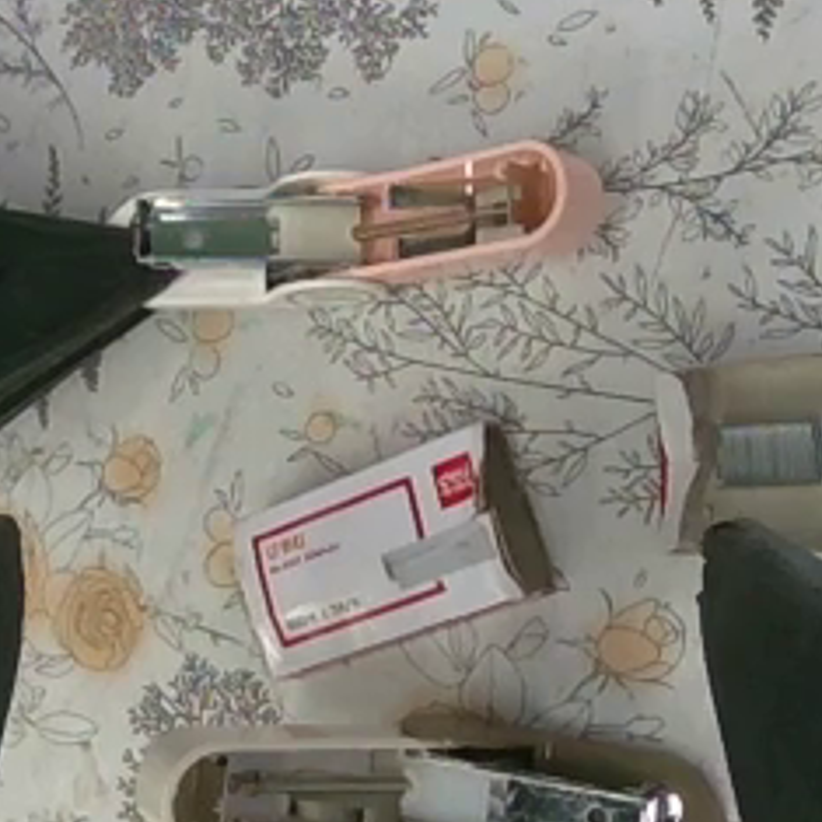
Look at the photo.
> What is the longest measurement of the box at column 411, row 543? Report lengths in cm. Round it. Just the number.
7
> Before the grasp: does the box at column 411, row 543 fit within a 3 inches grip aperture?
yep
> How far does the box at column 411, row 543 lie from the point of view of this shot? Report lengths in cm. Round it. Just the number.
29
